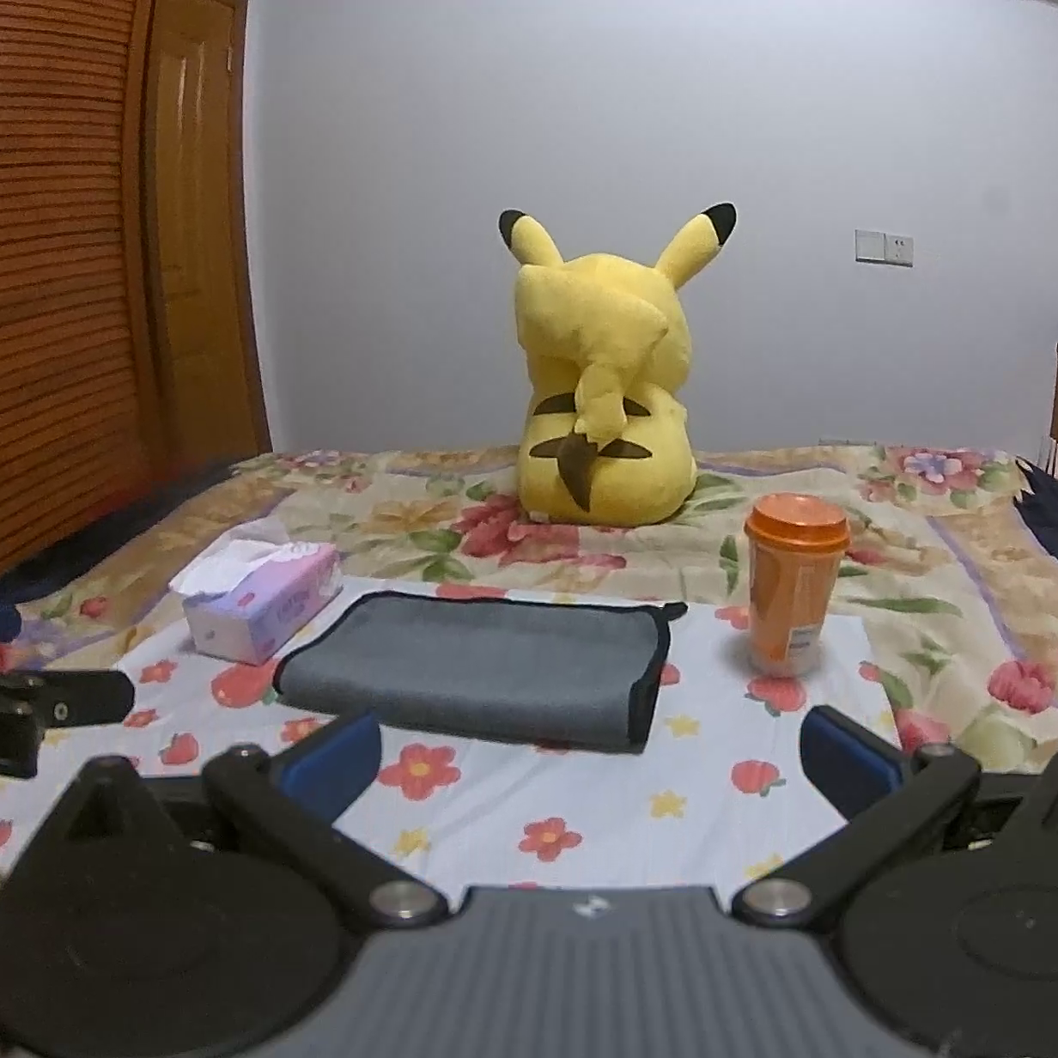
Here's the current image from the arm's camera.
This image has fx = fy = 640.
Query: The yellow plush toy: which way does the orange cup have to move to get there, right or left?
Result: Left
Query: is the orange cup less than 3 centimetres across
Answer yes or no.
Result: No
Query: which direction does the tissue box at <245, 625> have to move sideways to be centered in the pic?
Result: Right
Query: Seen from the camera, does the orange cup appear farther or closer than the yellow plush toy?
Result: Closer
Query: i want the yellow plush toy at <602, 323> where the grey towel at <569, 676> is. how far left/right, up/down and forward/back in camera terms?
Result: 2.8 centimetres to the left; 37.3 centimetres down; 23.7 centimetres back
